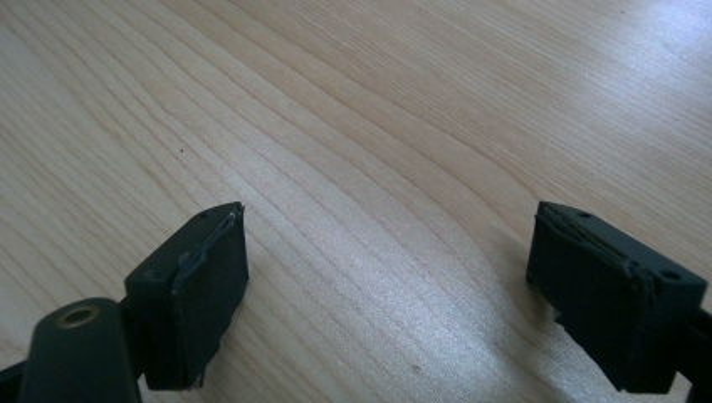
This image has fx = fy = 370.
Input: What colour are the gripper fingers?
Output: Black
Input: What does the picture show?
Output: Two dark gripper fingers are held open over a bare, light wood-grain surface.
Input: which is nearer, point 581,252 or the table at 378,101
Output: point 581,252
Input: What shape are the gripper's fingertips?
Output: They are blocky and roughly rectangular.
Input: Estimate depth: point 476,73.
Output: around 14.1 cm
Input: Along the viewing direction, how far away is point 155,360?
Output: around 5.8 cm
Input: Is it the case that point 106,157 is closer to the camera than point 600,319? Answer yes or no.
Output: no
